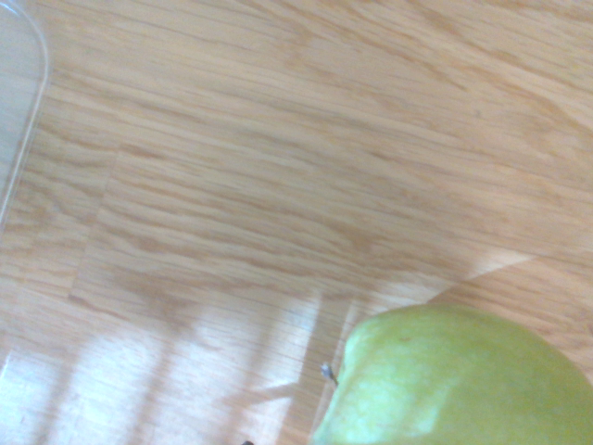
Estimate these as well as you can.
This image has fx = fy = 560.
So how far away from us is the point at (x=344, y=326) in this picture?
About 29.6 cm.
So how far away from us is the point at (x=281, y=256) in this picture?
About 29.5 cm.
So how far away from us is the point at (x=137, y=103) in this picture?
About 29.4 cm.
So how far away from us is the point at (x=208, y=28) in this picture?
About 29.3 cm.
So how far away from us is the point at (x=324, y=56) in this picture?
About 29.3 cm.
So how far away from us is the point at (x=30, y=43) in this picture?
About 29.2 cm.
